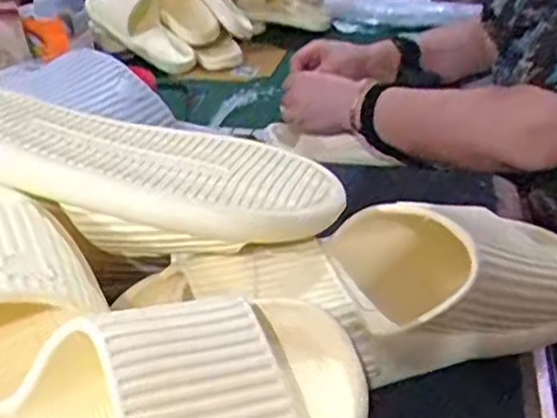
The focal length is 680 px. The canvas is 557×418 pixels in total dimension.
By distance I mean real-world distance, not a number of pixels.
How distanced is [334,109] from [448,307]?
55.7 centimetres

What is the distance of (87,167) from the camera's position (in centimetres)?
36.2

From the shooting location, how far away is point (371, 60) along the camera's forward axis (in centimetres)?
105.4

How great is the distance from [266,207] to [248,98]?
83.8 cm

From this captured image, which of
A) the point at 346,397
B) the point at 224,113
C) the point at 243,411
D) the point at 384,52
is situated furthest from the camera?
the point at 224,113

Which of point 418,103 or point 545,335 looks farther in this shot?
point 418,103

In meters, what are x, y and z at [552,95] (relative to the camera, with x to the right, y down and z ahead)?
(0.246, -0.102, 0.622)

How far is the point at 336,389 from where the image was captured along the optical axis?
0.971 ft

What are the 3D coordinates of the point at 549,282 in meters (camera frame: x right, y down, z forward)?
(0.144, 0.039, 0.368)

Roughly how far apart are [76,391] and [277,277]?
0.418 feet

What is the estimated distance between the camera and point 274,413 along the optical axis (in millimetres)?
257

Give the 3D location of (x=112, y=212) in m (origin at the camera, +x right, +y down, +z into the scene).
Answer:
(-0.089, 0.002, 0.360)

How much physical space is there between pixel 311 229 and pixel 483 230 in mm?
102

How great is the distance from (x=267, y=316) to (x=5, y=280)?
117 mm

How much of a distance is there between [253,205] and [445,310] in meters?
0.111

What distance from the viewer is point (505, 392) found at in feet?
1.256

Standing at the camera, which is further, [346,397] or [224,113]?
[224,113]

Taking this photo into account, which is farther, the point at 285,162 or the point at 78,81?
the point at 78,81

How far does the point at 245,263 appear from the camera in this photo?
0.364 m

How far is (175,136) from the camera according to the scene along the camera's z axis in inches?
16.90

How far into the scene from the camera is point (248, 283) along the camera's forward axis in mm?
355

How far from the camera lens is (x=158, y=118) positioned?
1.758ft

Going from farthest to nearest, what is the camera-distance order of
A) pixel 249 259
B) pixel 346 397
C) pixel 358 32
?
1. pixel 358 32
2. pixel 249 259
3. pixel 346 397
